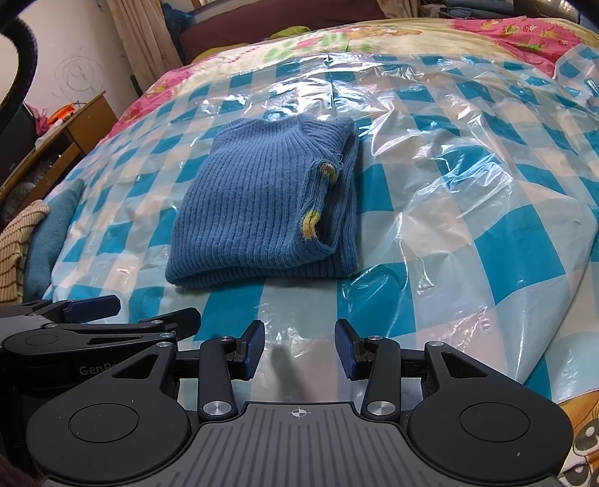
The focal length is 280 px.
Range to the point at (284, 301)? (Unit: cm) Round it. 20 cm
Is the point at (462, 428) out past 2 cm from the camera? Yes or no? yes
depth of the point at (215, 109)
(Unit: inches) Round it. 20 in
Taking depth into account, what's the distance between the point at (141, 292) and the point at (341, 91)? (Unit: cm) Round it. 41 cm
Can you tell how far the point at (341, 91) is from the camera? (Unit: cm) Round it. 40 cm
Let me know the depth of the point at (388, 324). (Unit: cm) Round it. 18 cm
